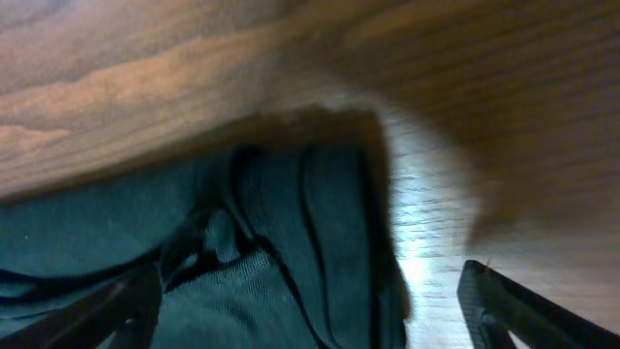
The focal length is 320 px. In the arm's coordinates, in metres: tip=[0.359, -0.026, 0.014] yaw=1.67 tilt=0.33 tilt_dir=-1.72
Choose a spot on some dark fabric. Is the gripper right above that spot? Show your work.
Dark fabric: at (281, 287)
Going straight down, the gripper lands at: (326, 248)
Error right in the picture ~ -0.018 m
Error up in the picture ~ -0.021 m
Picture right, in the arm's axes = (cos(yaw), sin(yaw)) = (cos(1.67), sin(1.67)) = (-0.099, 0.995)
Picture up, in the arm's axes = (-sin(yaw), cos(yaw)) = (-0.995, -0.099)
Move = error right * picture right + error up * picture up = -0.018 * (-0.099, 0.995) + (-0.021) * (-0.995, -0.099) = (0.023, -0.016) m
New position = tip + move = (0.359, -0.026) + (0.023, -0.016) = (0.382, -0.042) m
Distance to move = sqrt(0.023**2 + (-0.016)**2) = 0.028 m
Lined up (within 0.02 m)? 0.028 >= 0.02, so no
